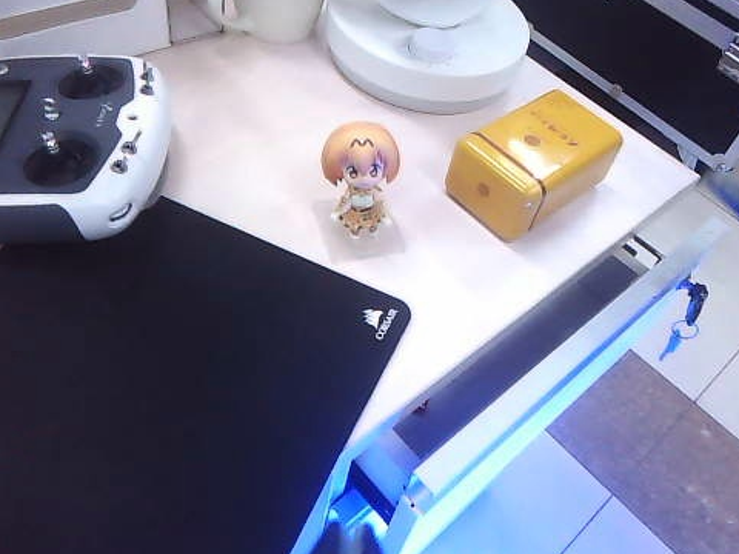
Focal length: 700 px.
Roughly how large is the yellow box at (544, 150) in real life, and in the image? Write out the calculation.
Actual size ~ 14.3 cm
Edge pixels: (463, 206), (595, 116)
Size in the image = sqrt((595 - 463)**2 + (206 - 116)**2) = 160 px
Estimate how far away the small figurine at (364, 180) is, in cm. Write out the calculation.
Actual size ~ 8.2 cm
Edge pixels: (352, 124), (376, 230)
Size in the image = sqrt((376 - 352)**2 + (230 - 124)**2) = 109 px
Distance from the camera = focal length * actual size / size in the image = 700 * 8.2 / 109 = 52.7 cm
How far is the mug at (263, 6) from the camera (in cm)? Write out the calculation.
Actual size ~ 10.5 cm
Edge pixels: (207, 3), (319, 9)
Size in the image = sqrt((319 - 207)**2 + (9 - 3)**2) = 112 px
Distance from the camera = focal length * actual size / size in the image = 700 * 10.5 / 112 = 65.6 cm
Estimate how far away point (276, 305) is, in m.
0.489
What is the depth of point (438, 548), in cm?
114.3
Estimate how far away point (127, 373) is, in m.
0.434
